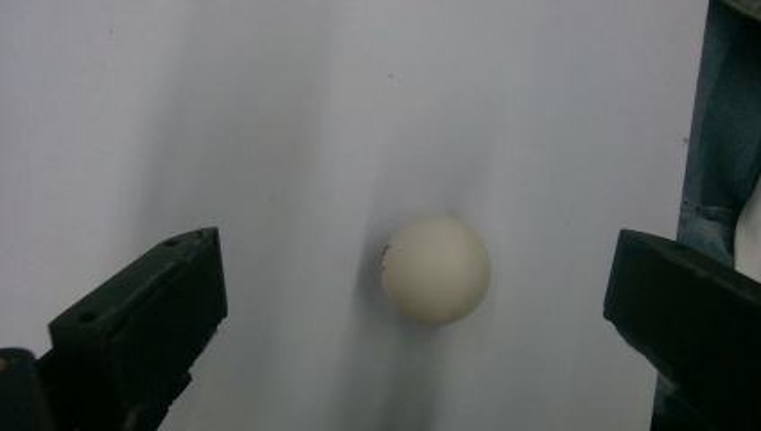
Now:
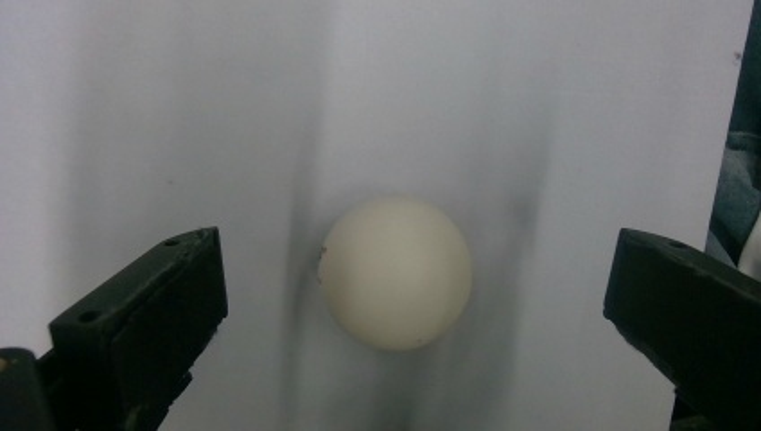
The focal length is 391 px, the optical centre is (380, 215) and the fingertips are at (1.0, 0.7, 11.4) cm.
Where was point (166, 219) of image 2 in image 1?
[264, 231]
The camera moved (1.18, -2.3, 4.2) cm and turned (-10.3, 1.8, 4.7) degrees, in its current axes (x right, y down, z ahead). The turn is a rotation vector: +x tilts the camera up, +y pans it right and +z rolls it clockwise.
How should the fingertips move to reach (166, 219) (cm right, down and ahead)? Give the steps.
In image 1: (264, 231)
Lens distortion: small
Corrected for the turn = (264, 231) rotated by (10.3, -1.8, -4.7) degrees = (248, 170)
Disparity in x = 248 - 166 = 82 px
Pixels from centre = 248 - 380 = -132 px
Depth = (focal length * move right - pixels from centre * move ahead) / disparity = (391 * 1.18 - (-132) * 4.2) / 82 = (461.38 - (-554.4)) / 82 = 1015.78 / 82 = 12.4 cm
Right of the camera = (x - centre x) * depth / focal length = (166 - 380) * 12.4 / 391 = -6.8 cm
Down from the camera = (y - centre y) * depth / focal length = (219 - 215) * 12.4 / 391 = 0.1 cm
Offset = (right, down, depth) - fingertips = (-6.8, 0.1, 12.4) - (1.0, 0.7, 11.4) = (-7.8, -0.6, 1.0) cm
If I closed now, would that point be between the fingertips? no
